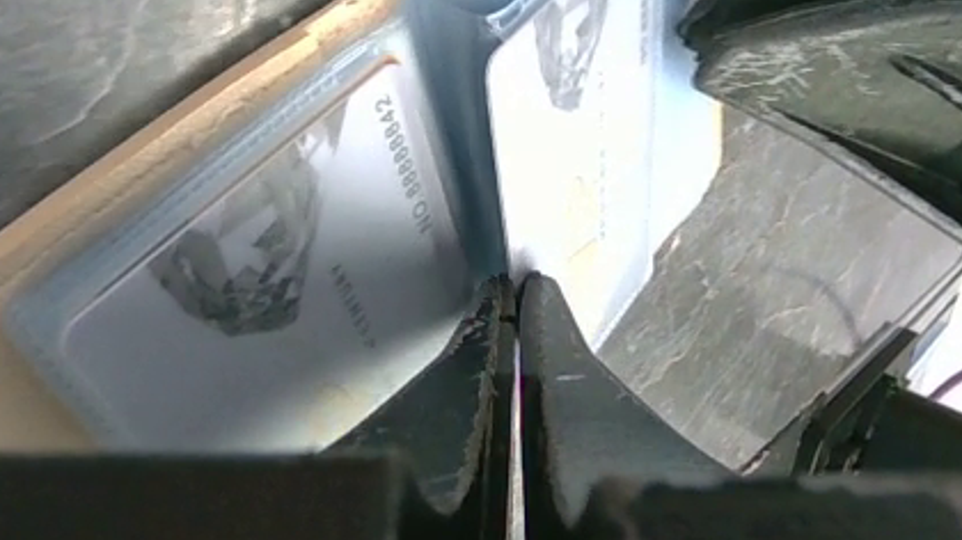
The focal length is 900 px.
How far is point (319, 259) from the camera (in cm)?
12.2
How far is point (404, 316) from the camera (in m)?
0.14
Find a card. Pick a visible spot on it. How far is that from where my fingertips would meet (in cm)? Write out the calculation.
Where the fingertips would meet: pixel (516, 304), depth ≈ 14.9 cm
Card: pixel (310, 291), depth ≈ 12.3 cm
Ahead = object depth - fingertip depth = 12.3 - 14.9 = -2.6 cm
Right of the fingertips ≈ -2.8 cm
Down from the fingertips ≈ -0.5 cm
Straight-line distance = sqrt(ahead^2 + right^2 + down^2) = sqrt((-2.6)^2 + (-2.8)^2 + (-0.5)^2) = 3.9 cm
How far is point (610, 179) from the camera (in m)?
0.17
